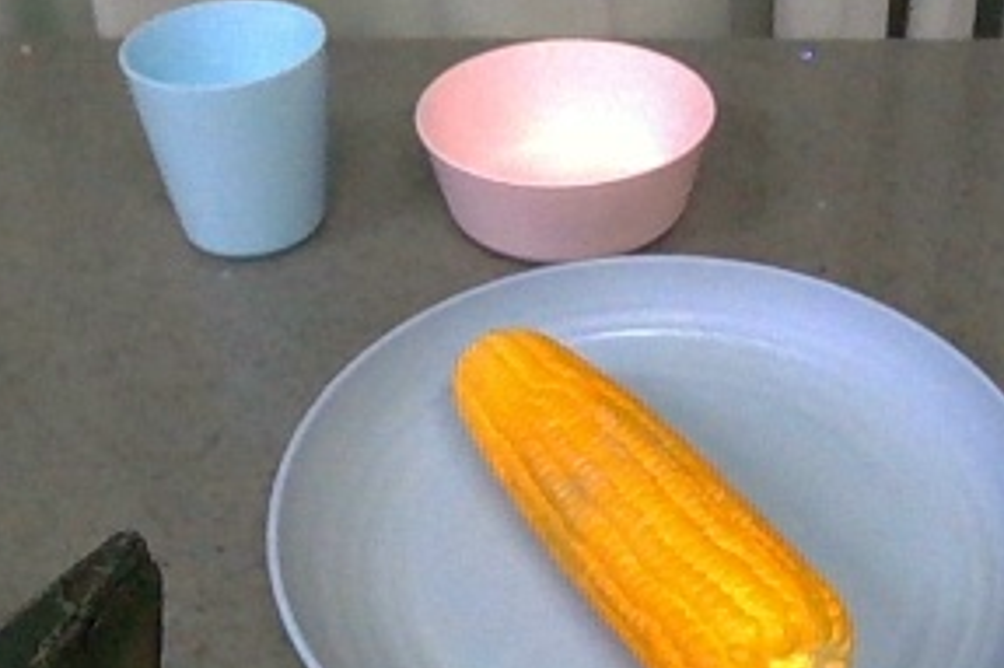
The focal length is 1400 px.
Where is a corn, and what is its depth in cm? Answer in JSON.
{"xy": [680, 568], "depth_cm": 35.5}
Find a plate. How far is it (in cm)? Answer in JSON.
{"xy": [876, 445], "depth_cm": 45.2}
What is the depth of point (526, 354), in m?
0.431
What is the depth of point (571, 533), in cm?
38.1
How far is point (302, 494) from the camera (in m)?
0.412
